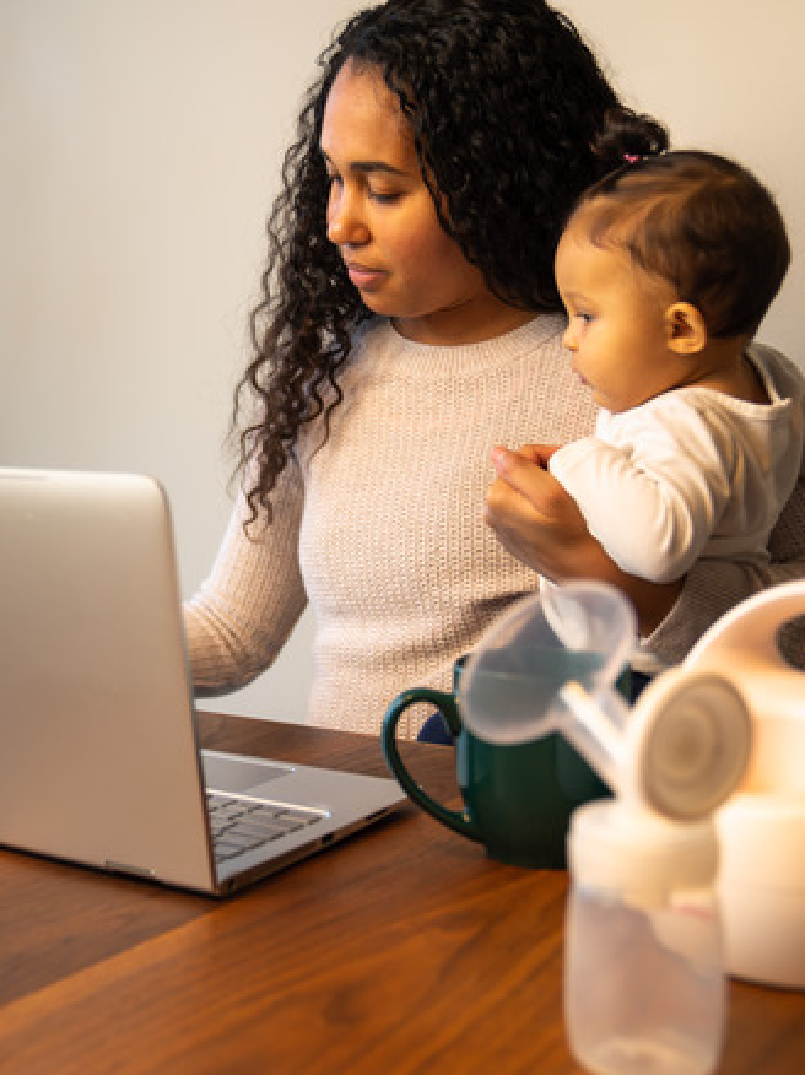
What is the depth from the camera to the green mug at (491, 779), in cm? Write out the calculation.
Edge pixels: (382, 719), (567, 863)
True size parallel to the image plane ≈ 12.9 cm
Size in the image = √((567 − 382)² + (863 − 719)²) = 234 px
Focal length ≈ 1470 px
Distance from the camera = focal length × true size ÷ size in the image = 1470 × 12.9 ÷ 234 = 81.0 cm
